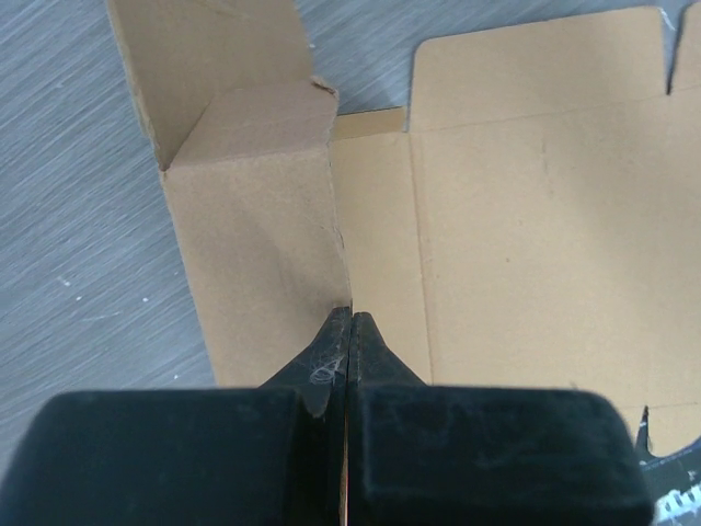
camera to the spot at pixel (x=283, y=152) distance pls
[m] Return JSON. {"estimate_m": 0.134}
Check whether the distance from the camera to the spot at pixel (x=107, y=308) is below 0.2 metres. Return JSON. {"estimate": false}
